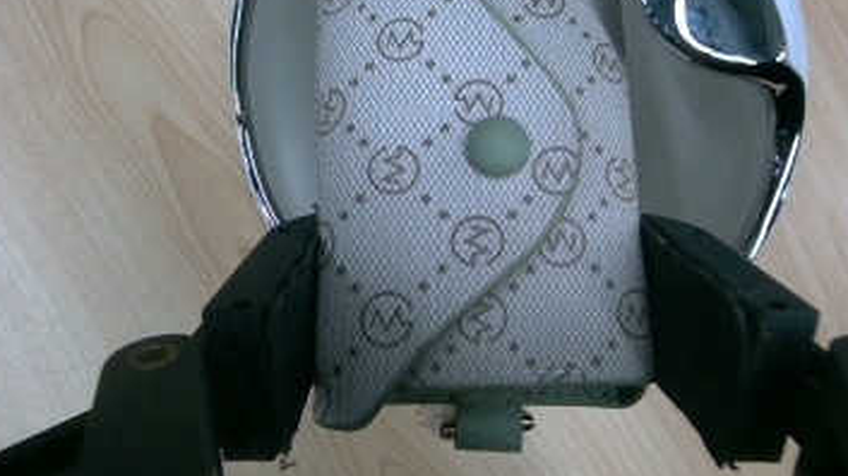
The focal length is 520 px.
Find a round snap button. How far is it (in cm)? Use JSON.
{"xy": [498, 147], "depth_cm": 8.5}
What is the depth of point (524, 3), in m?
0.091
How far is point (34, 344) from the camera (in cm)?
18.0
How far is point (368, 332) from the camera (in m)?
0.082
